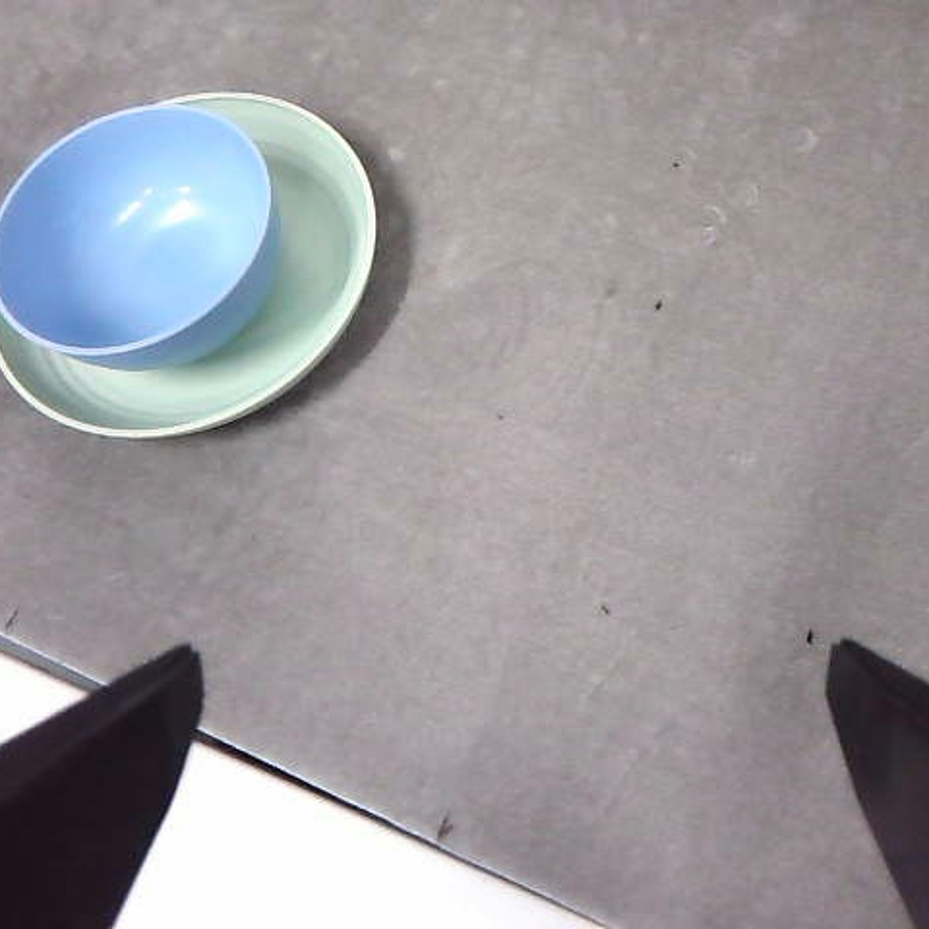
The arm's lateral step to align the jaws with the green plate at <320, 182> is 101 mm to the left.
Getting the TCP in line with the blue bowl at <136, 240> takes 194 mm to the left and 15 mm up.
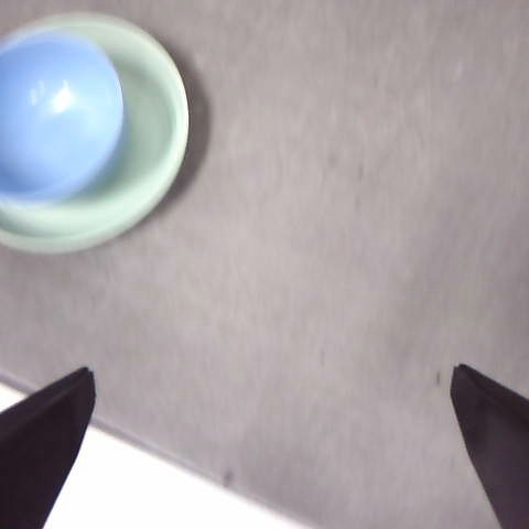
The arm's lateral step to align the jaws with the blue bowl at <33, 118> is 196 mm to the left.
